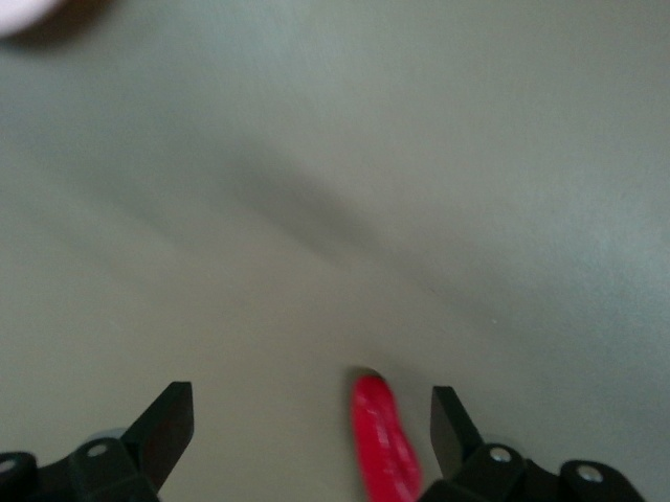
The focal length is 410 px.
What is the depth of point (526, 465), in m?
0.10
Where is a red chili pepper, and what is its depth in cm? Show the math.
Pixel: (389, 465)
Endpoints: (357, 448), (404, 434)
Size in the image = √((404 - 357)² + (448 - 434)²) = 49 px
Physical size ≈ 3.3 cm
Depth = focal length · physical size / size in the image = 410 · 3.3 / 49 = 27.6 cm
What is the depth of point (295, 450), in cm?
31.5
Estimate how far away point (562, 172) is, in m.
0.23
